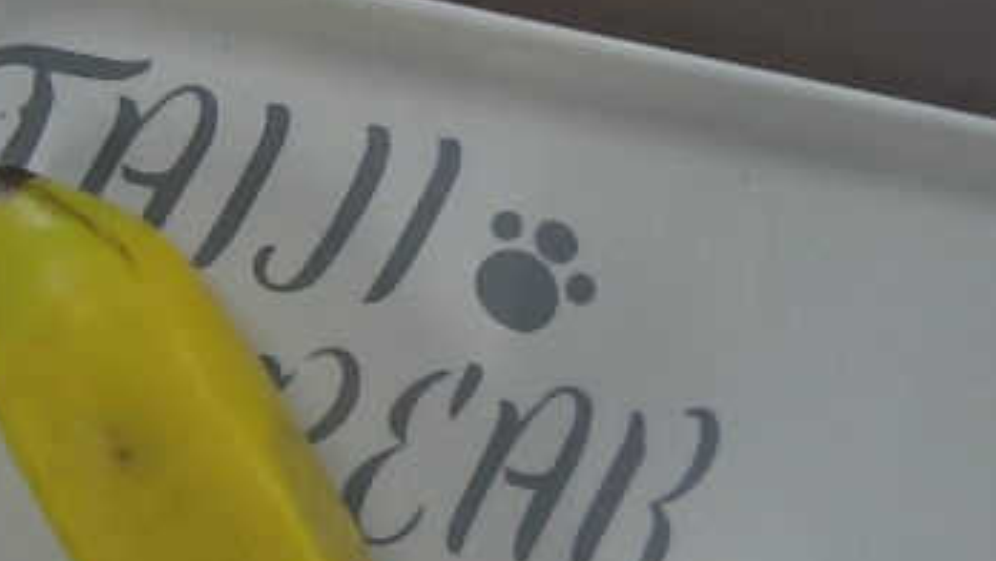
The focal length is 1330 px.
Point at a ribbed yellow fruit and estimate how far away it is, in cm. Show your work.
Position in the image: (193, 508)
Opposite edges: (74, 557), (299, 433)
Apparent size = √((299 − 74)² + (557 − 433)²) = 257 px
Actual size ≈ 3.3 cm
Distance from the camera = focal length × actual size ÷ apparent size = 1330 × 3.3 ÷ 257 = 17.1 cm
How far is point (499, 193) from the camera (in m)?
0.22
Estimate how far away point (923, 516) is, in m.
0.22
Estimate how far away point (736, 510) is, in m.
0.22
